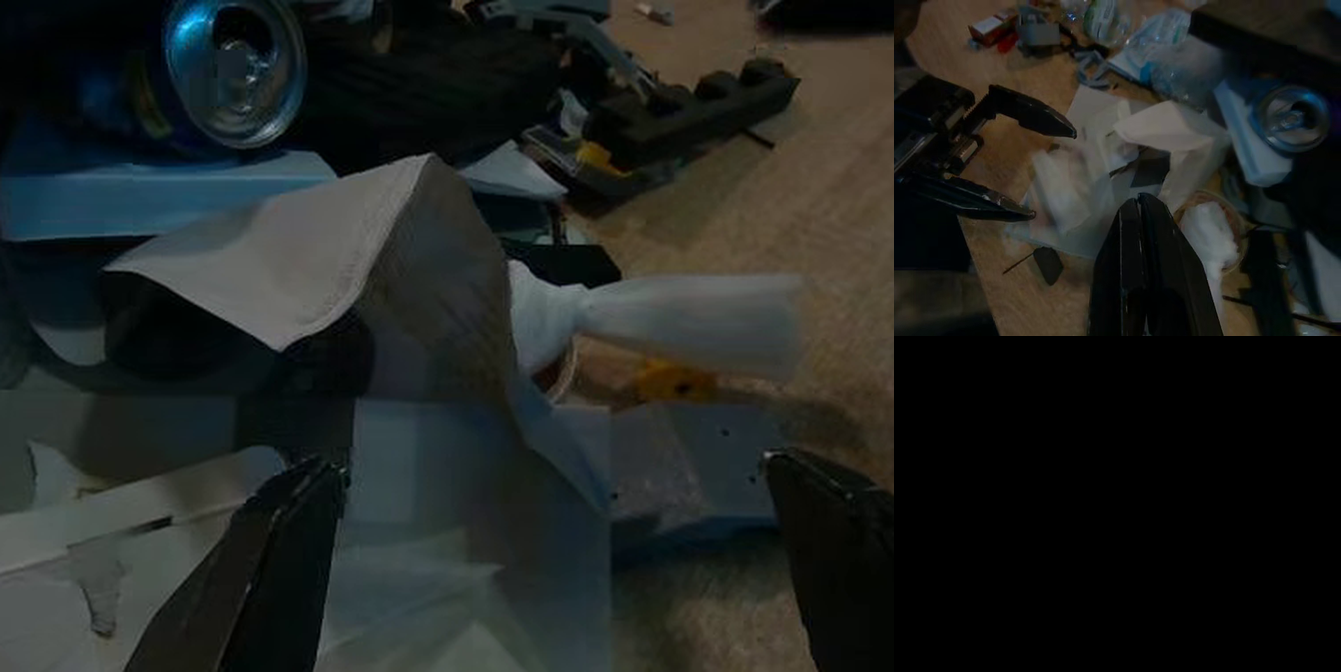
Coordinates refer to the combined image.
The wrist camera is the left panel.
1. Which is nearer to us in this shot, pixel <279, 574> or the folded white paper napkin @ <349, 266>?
pixel <279, 574>
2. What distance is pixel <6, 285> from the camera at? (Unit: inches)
9 in
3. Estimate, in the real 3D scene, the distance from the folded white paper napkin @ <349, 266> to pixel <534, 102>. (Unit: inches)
10 in
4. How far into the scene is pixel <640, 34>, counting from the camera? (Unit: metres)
0.53 m
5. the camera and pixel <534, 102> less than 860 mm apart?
yes
